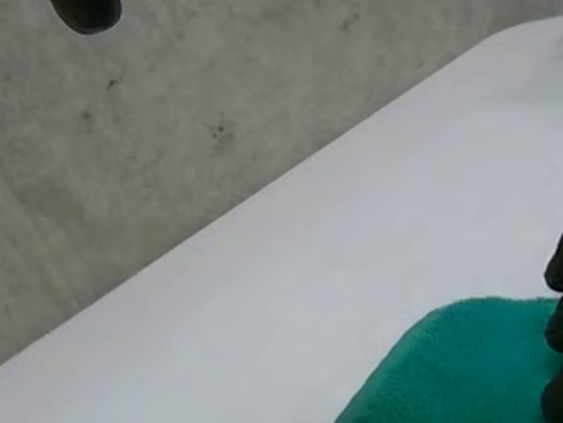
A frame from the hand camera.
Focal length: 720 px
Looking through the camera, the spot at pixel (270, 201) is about 717 millimetres away.
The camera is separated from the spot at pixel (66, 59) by 672 millimetres.
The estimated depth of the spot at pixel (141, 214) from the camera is 716 millimetres.
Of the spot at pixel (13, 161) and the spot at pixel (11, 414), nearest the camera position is the spot at pixel (11, 414).
